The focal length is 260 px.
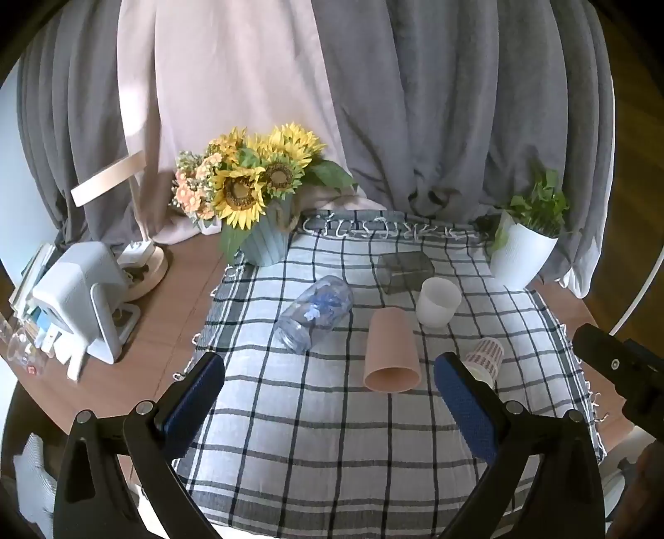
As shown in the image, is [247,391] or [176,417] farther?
[247,391]

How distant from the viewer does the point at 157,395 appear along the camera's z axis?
30.0 centimetres

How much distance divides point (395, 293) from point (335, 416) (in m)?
0.25

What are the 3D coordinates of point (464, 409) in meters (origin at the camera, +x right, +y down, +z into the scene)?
(0.049, 0.046, 0.075)

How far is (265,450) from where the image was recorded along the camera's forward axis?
258mm

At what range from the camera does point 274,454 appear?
0.25 metres

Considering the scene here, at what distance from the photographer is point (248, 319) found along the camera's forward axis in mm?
411

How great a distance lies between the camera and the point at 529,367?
31.8 cm

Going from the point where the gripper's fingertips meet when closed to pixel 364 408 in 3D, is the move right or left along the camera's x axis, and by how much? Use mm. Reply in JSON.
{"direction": "right", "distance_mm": 47}

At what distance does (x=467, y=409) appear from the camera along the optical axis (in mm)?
73

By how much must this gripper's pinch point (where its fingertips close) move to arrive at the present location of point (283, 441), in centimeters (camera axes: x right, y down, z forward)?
(-5.6, 16.4, 13.7)

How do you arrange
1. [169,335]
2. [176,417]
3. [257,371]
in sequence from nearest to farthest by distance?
[176,417]
[257,371]
[169,335]

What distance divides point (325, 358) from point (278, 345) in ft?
0.24

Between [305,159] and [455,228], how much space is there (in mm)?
410

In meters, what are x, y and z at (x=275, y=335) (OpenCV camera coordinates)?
(-0.083, 0.084, 0.385)

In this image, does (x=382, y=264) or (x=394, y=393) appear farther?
(x=382, y=264)

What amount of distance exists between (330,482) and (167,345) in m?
0.34

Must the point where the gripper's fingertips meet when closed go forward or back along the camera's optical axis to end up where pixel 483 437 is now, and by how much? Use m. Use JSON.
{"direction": "back", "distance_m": 0.071}

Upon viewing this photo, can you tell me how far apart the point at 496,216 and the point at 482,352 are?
445 mm

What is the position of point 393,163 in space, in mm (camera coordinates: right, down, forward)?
(136, -247, 484)

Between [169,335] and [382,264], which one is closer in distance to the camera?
[169,335]

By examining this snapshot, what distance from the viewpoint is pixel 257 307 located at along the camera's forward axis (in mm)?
433

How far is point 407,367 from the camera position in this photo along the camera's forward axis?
0.902 feet

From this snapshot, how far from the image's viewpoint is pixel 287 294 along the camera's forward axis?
1.497 ft

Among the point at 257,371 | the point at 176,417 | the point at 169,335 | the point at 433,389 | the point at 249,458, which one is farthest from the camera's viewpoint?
the point at 169,335

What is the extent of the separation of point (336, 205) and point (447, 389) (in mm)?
559

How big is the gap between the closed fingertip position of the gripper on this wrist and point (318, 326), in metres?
0.22
